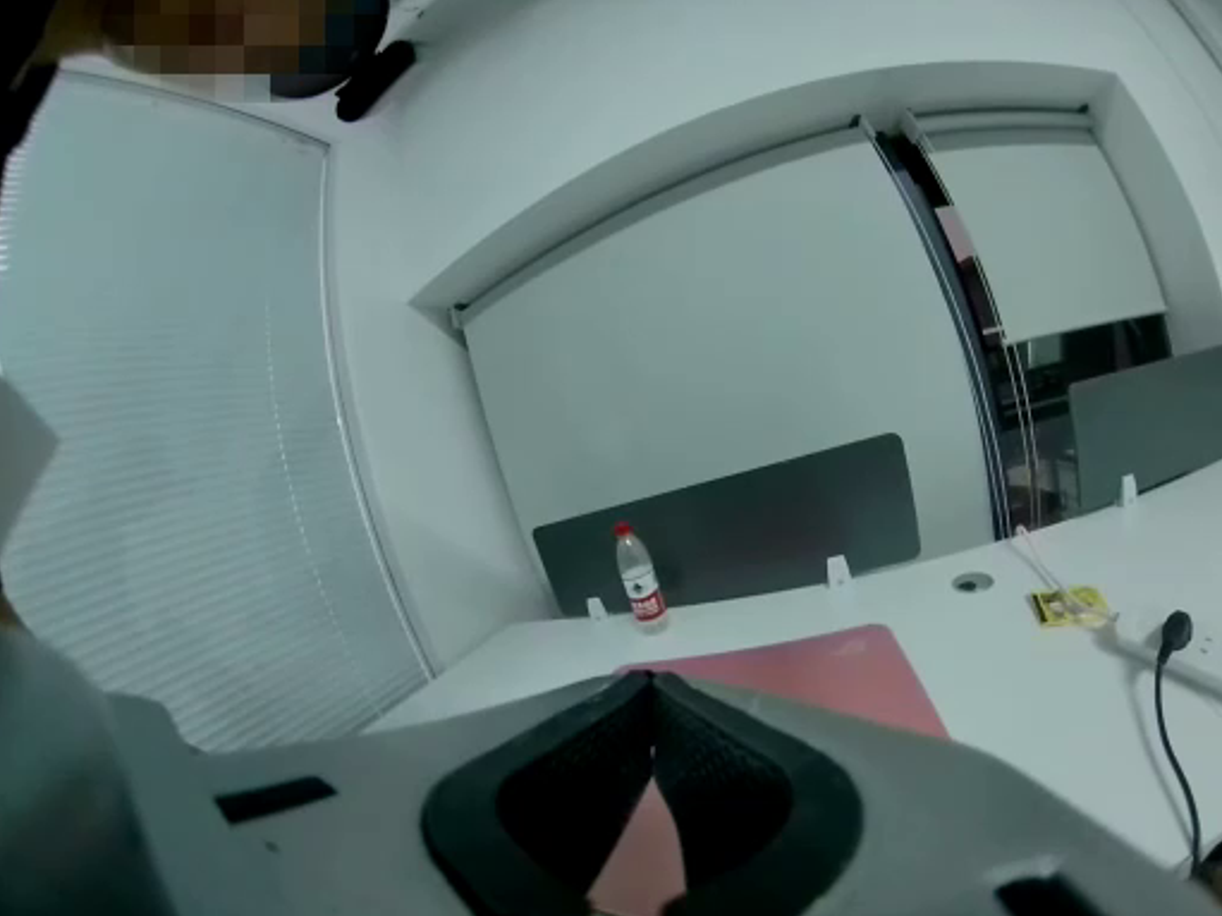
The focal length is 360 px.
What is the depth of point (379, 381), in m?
0.822
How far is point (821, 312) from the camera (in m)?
0.724
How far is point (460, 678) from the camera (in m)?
0.719
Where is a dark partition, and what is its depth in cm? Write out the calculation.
Pixel: (744, 522)
Edges: (714, 478), (745, 594)
Apparent size = sqrt((745 - 714)^2 + (594 - 478)^2) = 120 px
Physical size: about 24.7 cm
Distance = focal length * physical size / apparent size = 360 * 24.7 / 120 = 74.1 cm
